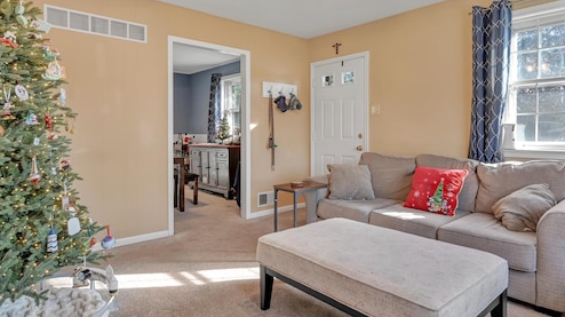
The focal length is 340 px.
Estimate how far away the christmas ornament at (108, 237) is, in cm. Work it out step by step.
Edge pixels: (109, 226), (102, 247)
True size ~ 14.3 cm
Size in the image = sqrt((109 - 102)**2 + (247 - 226)**2) = 22 px
Distance = focal length * true size / size in the image = 340 * 14.3 / 22 = 221.0 cm
